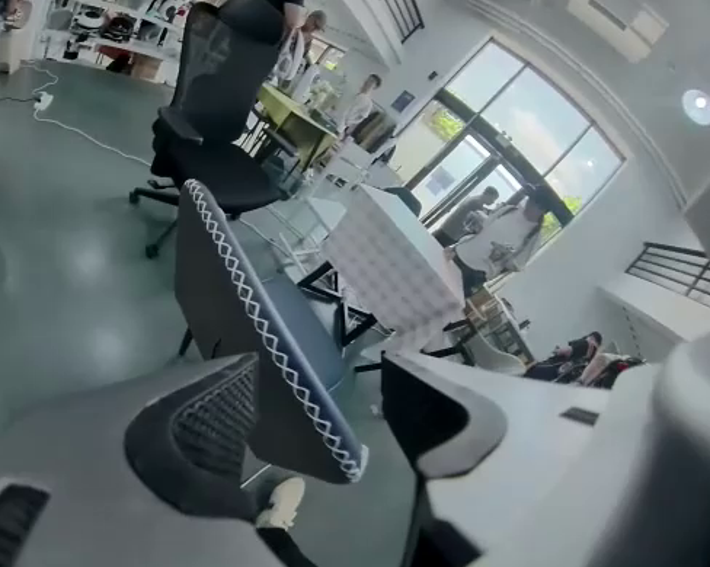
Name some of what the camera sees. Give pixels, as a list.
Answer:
- backrest (246, 313)

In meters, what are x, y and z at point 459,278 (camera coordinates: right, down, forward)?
(0.608, -0.019, 1.251)

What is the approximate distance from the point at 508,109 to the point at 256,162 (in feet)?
15.669

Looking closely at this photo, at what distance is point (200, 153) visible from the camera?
678mm

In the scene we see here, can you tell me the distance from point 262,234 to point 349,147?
2.651 ft

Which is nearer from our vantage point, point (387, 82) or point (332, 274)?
point (332, 274)

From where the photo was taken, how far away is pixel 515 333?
2693mm

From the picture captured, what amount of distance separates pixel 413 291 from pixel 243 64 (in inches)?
50.05

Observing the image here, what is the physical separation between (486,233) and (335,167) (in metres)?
1.064

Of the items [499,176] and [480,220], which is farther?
[499,176]

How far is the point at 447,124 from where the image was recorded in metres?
3.486

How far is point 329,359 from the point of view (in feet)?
2.269

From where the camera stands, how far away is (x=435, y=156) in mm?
3725

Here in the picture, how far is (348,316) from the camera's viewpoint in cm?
153.2

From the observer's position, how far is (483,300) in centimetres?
327.2

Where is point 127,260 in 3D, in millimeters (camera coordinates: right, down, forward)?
(-954, -60, 640)

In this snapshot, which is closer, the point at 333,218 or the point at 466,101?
the point at 333,218

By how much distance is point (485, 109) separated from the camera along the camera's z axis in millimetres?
3153
